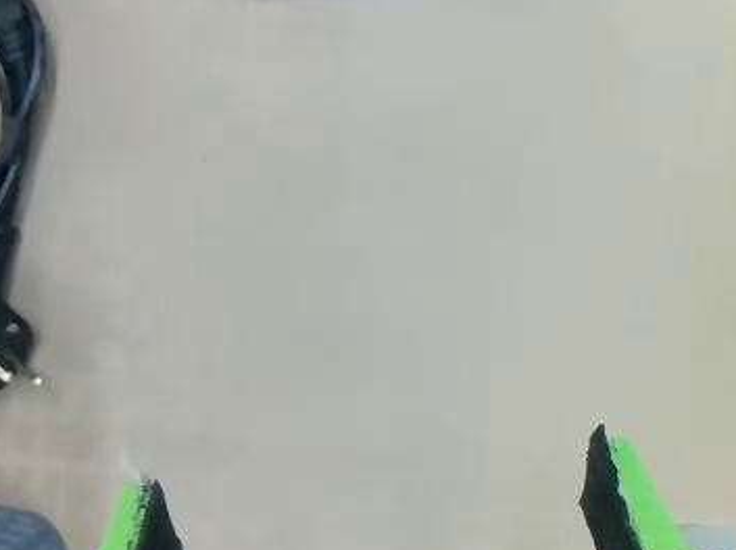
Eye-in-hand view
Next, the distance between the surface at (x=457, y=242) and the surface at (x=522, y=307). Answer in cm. Around 3.5 centimetres.
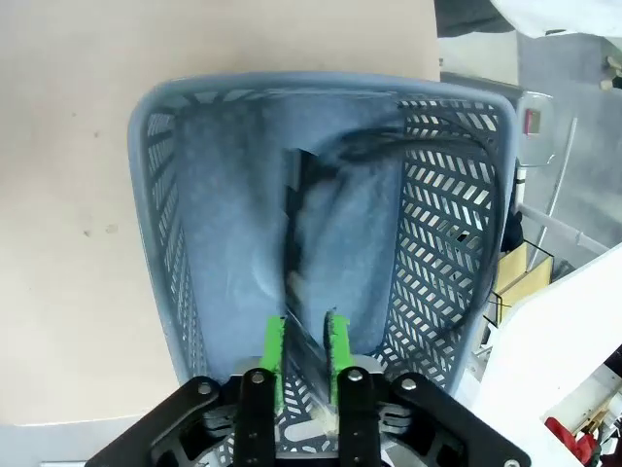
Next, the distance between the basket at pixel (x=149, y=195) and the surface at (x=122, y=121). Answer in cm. Around 13.3 centimetres.
